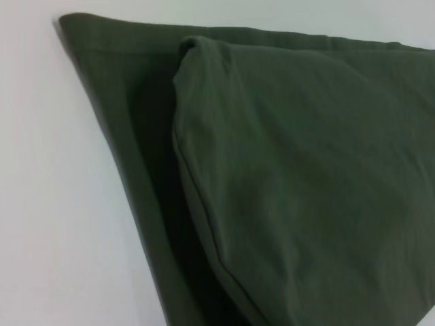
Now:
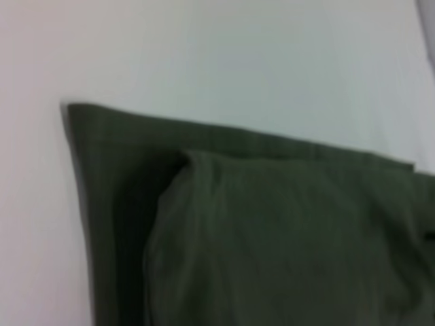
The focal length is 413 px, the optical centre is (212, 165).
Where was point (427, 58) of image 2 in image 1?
out of view
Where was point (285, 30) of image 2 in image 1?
[326, 32]
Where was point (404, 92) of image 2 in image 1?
out of view
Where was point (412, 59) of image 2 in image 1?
out of view
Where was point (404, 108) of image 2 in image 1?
out of view
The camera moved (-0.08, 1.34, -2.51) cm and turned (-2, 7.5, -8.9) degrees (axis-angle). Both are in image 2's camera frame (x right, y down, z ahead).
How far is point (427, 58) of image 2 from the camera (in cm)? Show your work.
Same point in image 1: out of view, so can't triangulate
Estimated depth ≈ 85.9 cm
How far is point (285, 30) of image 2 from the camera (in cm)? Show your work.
Same point in image 1: (326, 32)
Lens distortion: small
With the camera's turn undone = (326, 32) rotated by (2, -7.5, 8.9) degrees = (290, 35)
Parallax in x = 290 - 285 = 5 px, too small to triangulate
Estimated depth ≈ 40.4 cm
